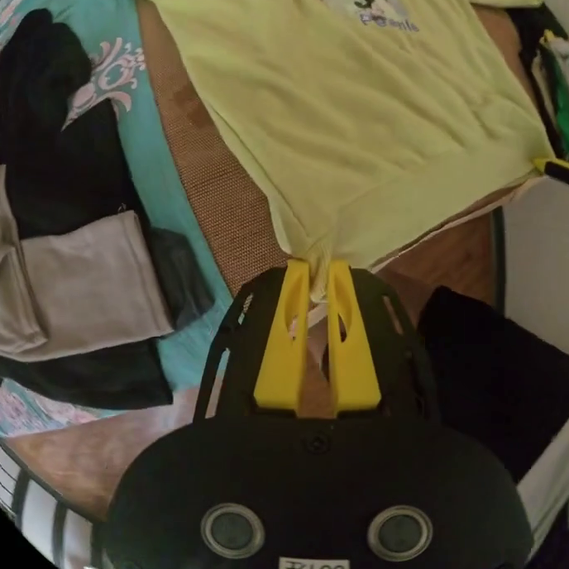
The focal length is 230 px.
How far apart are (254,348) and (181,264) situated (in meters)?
0.143

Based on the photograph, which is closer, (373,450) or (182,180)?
(373,450)

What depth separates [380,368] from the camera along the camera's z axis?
7.0 centimetres

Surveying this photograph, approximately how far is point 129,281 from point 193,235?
2.77 inches

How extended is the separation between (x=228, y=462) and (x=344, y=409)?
0.117ft

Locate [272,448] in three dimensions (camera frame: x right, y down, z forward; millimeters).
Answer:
(-4, 40, 50)

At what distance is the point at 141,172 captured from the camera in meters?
0.178

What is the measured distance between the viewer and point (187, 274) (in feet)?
0.644

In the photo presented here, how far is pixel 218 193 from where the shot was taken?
18.6 centimetres

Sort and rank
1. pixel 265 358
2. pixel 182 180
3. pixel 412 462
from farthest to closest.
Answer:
pixel 182 180, pixel 265 358, pixel 412 462

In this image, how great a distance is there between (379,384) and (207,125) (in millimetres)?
226

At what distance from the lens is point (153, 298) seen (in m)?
0.187

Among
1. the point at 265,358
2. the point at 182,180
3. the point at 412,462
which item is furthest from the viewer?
the point at 182,180

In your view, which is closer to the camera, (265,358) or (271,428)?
(271,428)

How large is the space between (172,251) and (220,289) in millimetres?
53

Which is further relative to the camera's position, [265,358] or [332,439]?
[265,358]

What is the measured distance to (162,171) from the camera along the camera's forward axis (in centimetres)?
18.0

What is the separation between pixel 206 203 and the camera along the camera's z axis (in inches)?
7.38

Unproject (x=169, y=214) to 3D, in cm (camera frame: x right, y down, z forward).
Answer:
(-10.3, -5.9, 18.9)

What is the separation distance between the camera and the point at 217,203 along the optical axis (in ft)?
0.618

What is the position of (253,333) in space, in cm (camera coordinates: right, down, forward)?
(-1.2, 1.8, 8.6)

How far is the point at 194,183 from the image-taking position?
183mm

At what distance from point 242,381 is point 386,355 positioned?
0.159ft
